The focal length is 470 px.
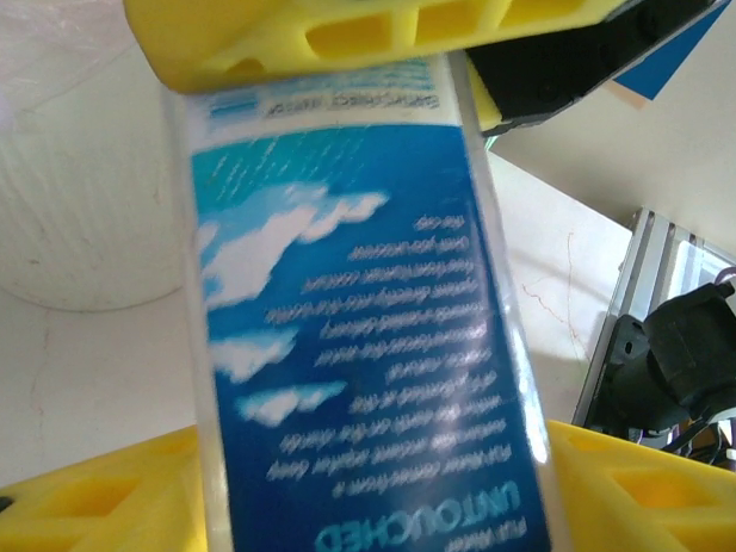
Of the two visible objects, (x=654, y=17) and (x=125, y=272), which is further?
(x=125, y=272)

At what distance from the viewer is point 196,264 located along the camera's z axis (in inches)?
2.41

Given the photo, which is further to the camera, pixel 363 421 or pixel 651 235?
pixel 651 235

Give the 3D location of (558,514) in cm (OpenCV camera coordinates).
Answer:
(2.6, 3.2, 6.3)

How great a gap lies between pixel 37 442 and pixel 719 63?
720 millimetres

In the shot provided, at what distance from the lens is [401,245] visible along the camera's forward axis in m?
0.063

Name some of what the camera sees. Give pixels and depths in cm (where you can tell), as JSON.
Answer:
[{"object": "blue-labelled bottle", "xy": [356, 318], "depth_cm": 6.1}, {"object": "clear plastic bottle", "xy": [334, 105]}, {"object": "blue label", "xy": [356, 343], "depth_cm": 6.0}]

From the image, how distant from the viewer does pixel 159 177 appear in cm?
29.5

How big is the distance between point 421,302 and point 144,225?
0.308 meters

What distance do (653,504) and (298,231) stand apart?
2.67 inches

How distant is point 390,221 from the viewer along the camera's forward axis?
0.209ft

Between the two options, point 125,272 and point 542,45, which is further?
point 125,272

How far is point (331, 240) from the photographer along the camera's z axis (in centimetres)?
6.2

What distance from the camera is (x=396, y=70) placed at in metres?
0.068

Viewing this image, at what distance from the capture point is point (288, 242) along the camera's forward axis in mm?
62

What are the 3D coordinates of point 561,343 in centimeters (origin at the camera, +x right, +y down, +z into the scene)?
(19.3, 6.8, 46.7)

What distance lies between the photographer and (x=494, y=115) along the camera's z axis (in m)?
0.123
